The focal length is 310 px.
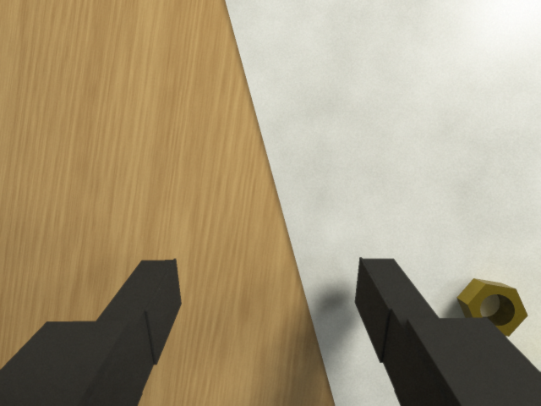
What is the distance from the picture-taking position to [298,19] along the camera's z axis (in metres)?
0.147

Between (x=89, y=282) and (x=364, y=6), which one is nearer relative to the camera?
(x=364, y=6)

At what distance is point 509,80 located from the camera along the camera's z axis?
0.132 m

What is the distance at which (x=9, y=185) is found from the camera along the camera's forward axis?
172 mm

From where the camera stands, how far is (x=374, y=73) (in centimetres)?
14.1

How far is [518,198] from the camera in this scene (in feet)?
0.430

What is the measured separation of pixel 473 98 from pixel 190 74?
0.133m

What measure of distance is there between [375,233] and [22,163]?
0.631 feet

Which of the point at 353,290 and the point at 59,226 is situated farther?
the point at 59,226

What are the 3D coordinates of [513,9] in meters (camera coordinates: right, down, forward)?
(0.105, -0.084, 0.132)

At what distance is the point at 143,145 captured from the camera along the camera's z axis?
0.524 ft

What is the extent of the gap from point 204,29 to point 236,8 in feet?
0.061

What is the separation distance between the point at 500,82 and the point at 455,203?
56 mm

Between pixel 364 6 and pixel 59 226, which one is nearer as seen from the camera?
pixel 364 6

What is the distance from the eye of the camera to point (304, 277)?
0.474 ft

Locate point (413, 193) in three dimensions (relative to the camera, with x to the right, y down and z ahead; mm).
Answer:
(64, -4, 138)

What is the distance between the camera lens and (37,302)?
0.551ft
